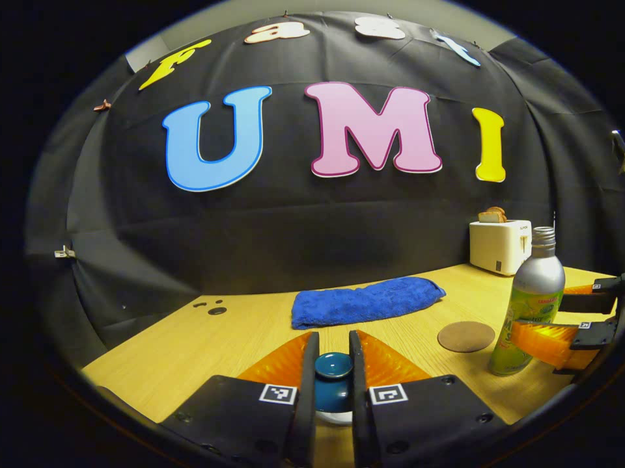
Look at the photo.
Estimate depth: point (448, 142).
=> approx. 0.462 m
Measure how far point (448, 142) and point (311, 279) are from each other.
=> approx. 0.621 m
Give an estimate of the distance between point (293, 230) and point (157, 251).
=> approx. 0.444 m
How long would a straight line from point (278, 360) to point (450, 237) be?
=> approx. 0.632 m
